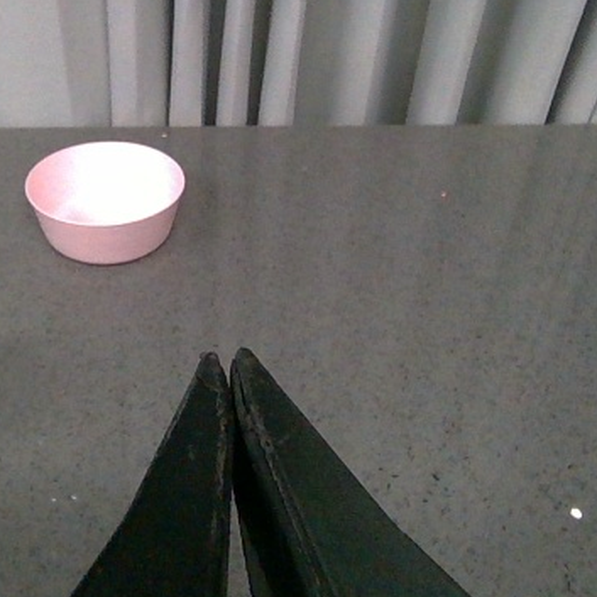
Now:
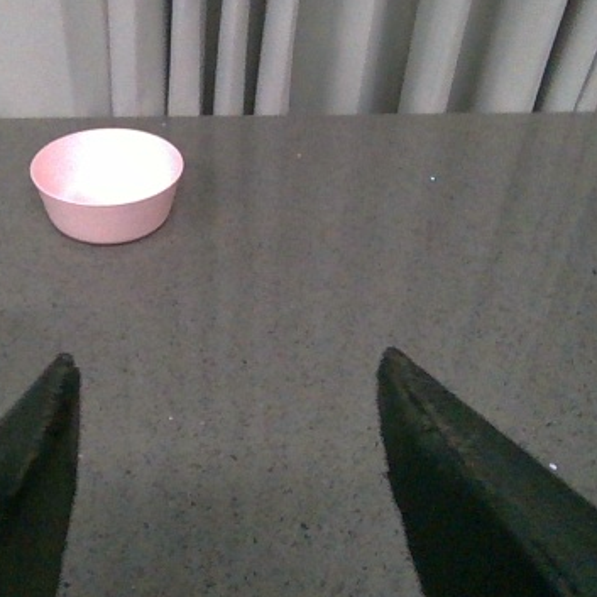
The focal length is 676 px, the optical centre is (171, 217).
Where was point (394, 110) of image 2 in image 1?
[403, 120]
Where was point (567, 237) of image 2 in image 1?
[584, 259]
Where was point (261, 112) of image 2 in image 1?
[265, 122]
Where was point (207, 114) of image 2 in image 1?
[209, 123]
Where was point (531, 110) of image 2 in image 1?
[545, 121]
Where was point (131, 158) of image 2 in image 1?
[130, 173]
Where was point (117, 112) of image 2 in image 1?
[116, 121]
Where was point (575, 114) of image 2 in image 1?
[589, 126]
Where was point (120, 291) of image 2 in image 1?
[118, 316]
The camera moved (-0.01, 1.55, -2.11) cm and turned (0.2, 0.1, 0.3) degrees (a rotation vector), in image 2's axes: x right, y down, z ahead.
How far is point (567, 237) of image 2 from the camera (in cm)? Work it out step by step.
Same point in image 1: (584, 259)
Lens distortion: small
Corrected for the turn = (584, 259) rotated by (-0.2, -0.1, -0.3) degrees = (583, 259)
Disparity in y = 259 − 237 = 22 px
Pixels from centre = 259 − 217 = 42 px
Depth = (focal length × move down − pixels from centre × move ahead) / disparity = (676 × 1.55 − 42 × (-2.11)) / 22 = (1047.8 − (-88.62)) / 22 = 1136.42 / 22 = 51.7 cm
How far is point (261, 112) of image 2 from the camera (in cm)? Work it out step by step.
Same point in image 1: (265, 122)
Lens distortion: small
Corrected for the turn = (265, 122) rotated by (-0.2, -0.1, -0.3) degrees = (263, 124)
Disparity in y = 124 − 112 = 12 px
Pixels from centre = 124 − 217 = -93 px
Depth = (focal length × move down − pixels from centre × move ahead) / disparity = (676 × 1.55 − (-93) × (-2.11)) / 12 = (1047.8 − 196.23) / 12 = 851.57 / 12 = 71.0 cm
